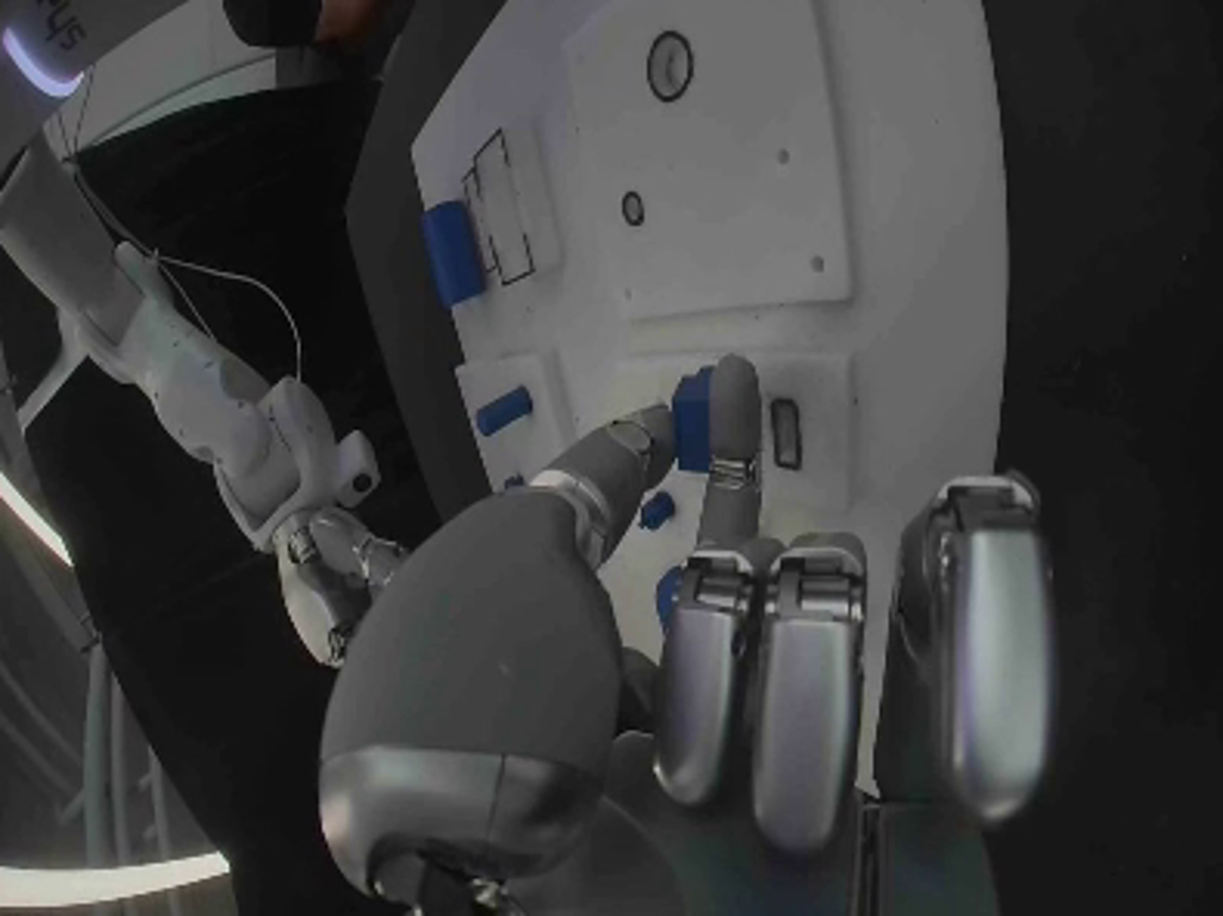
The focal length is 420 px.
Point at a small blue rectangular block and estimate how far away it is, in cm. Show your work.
Position in the image: (456, 264)
Opposite edges: (442, 206), (463, 297)
Size in pixels = √((463 − 442)² + (297 − 206)²) = 93 px
Physical size ≈ 5.5 cm
Distance from the camera = focal length × physical size ÷ size in pixels = 420 × 5.5 ÷ 93 = 24.8 cm
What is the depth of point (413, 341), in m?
0.460
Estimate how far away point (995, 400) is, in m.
0.105
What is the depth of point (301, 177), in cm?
92.3
